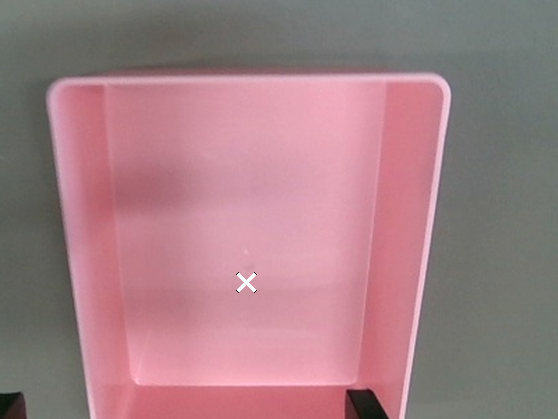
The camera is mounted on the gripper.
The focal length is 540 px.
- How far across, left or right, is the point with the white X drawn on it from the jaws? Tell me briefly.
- Estimate: 3.5 cm to the right.
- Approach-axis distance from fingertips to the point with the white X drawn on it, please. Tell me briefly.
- 31.1 cm in the pointing direction.
